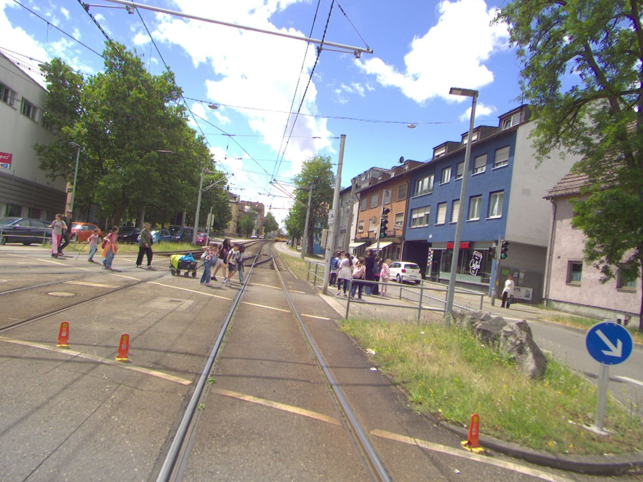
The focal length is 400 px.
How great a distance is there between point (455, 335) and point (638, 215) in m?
8.76

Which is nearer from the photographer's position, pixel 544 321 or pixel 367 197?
pixel 544 321

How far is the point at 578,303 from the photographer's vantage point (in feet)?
62.6

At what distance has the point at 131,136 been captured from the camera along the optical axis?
37.6 m

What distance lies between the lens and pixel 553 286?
67.7ft

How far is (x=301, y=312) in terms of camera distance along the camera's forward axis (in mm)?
9791

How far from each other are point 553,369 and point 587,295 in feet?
50.5

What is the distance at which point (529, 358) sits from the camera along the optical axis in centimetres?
556

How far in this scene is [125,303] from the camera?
8.14m

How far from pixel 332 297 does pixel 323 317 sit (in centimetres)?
399

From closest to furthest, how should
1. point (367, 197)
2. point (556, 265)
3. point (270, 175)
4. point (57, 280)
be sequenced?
point (57, 280) → point (556, 265) → point (270, 175) → point (367, 197)

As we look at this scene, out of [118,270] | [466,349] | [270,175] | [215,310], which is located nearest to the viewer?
[466,349]

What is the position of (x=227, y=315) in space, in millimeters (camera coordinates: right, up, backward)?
(-1958, -1492, -8304)

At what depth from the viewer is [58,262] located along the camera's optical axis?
13.8 m

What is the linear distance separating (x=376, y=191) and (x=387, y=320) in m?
39.8

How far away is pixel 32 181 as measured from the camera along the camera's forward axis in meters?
36.5

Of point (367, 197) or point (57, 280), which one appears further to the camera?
point (367, 197)

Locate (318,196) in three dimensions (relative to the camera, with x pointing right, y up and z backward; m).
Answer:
(-0.49, 6.30, -59.53)

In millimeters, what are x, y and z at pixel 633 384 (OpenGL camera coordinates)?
(5085, -2254, -6612)

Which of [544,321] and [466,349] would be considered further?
[544,321]

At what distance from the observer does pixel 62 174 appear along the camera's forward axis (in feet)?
139

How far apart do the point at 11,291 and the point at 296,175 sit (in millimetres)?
58455

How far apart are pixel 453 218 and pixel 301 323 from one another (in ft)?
81.0
